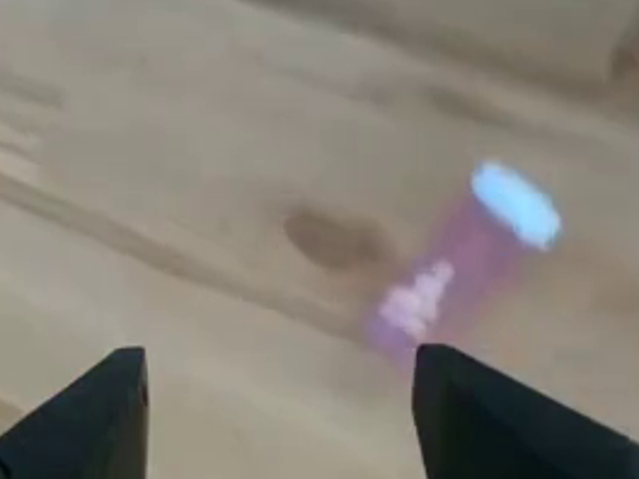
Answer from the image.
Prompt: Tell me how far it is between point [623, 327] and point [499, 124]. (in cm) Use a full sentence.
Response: The direct distance between point [623, 327] and point [499, 124] works out to 7.0 centimetres.

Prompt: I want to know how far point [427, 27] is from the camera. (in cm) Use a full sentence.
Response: Along the camera's viewing axis, point [427, 27] is 23.7 centimetres out.

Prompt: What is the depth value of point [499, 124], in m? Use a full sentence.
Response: Measured from the camera, point [499, 124] is 0.239 metres away.

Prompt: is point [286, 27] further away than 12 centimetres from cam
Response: yes

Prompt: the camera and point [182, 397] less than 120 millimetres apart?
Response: no

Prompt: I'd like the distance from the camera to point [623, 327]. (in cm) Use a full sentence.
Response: Point [623, 327] lies at roughly 24.4 centimetres from the camera.

